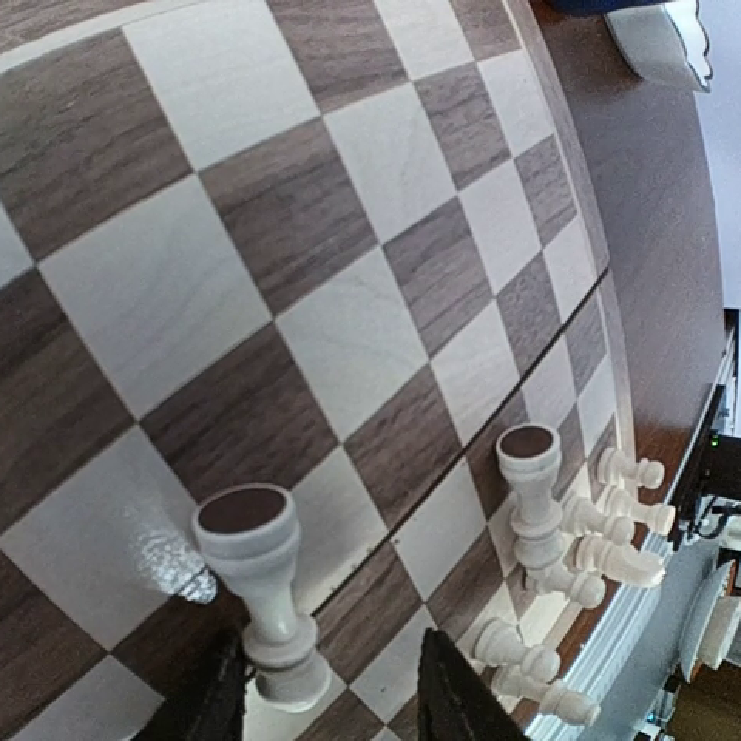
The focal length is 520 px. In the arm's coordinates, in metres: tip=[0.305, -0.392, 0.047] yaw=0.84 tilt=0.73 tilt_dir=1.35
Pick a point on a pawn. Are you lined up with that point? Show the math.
Pawn: pixel (616, 470)
Where the gripper would land if lowered straight down: (328, 651)
Error right in the image ≈ 0.153 m
Error up in the image ≈ 0.009 m
Image right, in the arm's axes = (cos(yaw), sin(yaw)) = (cos(0.84), sin(0.84)) = (0.667, 0.745)
Image up, in the arm's axes = (-sin(yaw), cos(yaw)) = (-0.745, 0.667)
Move = error right × image right + error up × image up = 0.153 × (0.667, 0.745) + 0.009 × (-0.745, 0.667) = (0.095, 0.120) m
Target = tip + move = (0.305, -0.392) + (0.095, 0.120) = (0.400, -0.272) m
Distance to move = √(0.095² + 0.120²) = 0.153 m
Lined up (within 0.02 m)? 0.153 ≥ 0.02, so no
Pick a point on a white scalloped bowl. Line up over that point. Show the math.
White scalloped bowl: pixel (661, 39)
Where the gripper would land if lowered straight down: (328, 651)
Error right in the image ≈ 0.233 m
Error up in the image ≈ 0.238 m
Image right, in the arm's axes = (cos(yaw), sin(yaw)) = (cos(0.84), sin(0.84)) = (0.667, 0.745)
Image up, in the arm's axes = (-sin(yaw), cos(yaw)) = (-0.745, 0.667)
Move = error right × image right + error up × image up = 0.233 × (0.667, 0.745) + 0.238 × (-0.745, 0.667) = (-0.022, 0.332) m
Target = tip + move = (0.305, -0.392) + (-0.022, 0.332) = (0.283, -0.060) m
Distance to move = √((-0.022)² + 0.332²) = 0.333 m
Lined up before moving (within 0.02 m)? 0.333 ≥ 0.02, so no
